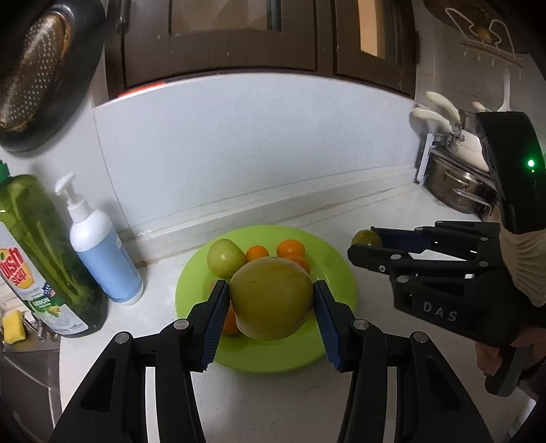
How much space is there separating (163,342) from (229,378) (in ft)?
0.503

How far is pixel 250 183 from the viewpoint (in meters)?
0.322

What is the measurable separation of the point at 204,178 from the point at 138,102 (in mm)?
146

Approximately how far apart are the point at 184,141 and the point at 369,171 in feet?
1.266

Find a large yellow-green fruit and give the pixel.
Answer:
(271, 298)

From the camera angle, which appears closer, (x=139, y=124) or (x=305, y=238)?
(x=139, y=124)

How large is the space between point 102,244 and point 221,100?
0.226m

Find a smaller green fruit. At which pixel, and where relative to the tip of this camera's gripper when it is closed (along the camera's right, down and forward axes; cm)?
[367, 238], offset (7.9, -2.9, 2.8)

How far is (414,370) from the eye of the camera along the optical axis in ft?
0.148

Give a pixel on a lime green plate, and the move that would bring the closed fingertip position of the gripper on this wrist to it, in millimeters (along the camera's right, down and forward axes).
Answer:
(328, 273), offset (75, 19, 131)

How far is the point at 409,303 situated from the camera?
0.270ft

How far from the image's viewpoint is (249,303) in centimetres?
9.6

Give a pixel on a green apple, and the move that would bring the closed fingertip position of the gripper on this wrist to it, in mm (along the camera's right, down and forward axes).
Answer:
[225,257], offset (-53, -3, 115)

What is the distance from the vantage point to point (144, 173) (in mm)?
237

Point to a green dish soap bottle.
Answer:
[44,252]

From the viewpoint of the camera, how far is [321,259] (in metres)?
0.279

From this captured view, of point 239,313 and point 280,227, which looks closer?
point 239,313

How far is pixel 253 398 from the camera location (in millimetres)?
153

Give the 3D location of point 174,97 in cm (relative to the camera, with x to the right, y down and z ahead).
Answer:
(-11.8, -16.5, 20.0)

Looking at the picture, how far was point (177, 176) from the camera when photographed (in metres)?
0.263

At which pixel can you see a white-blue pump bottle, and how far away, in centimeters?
(102, 252), 17.5 centimeters

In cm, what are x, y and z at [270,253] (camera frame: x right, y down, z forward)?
(0.0, 3.2, 30.2)

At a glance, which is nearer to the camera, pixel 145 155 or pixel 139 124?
pixel 139 124
